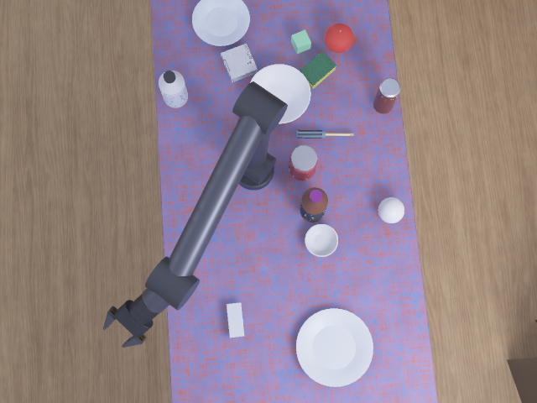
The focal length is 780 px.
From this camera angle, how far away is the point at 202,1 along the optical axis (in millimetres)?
2148

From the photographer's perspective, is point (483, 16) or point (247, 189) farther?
point (483, 16)

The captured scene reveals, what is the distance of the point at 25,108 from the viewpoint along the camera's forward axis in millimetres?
2844

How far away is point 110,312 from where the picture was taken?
1760mm

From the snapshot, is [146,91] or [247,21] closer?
[247,21]

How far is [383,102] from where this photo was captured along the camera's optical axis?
2.02 m

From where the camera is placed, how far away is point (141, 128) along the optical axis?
111.31 inches

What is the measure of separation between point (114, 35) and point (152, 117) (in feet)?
1.16

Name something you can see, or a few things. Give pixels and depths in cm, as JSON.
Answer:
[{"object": "block", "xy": [300, 41], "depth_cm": 210.0}, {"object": "bowl", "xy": [286, 88], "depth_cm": 210.9}]

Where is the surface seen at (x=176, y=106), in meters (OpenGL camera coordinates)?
(-0.245, 0.254, -2.089)

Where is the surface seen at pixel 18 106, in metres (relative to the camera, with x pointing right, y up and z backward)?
(-0.906, 0.346, -2.846)

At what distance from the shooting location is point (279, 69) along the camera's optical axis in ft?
6.87

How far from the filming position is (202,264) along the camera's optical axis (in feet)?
6.59

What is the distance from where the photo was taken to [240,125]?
1.65 m

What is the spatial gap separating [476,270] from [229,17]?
1.25 metres

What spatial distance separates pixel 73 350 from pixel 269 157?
1148mm

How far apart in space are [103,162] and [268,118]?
4.297 feet
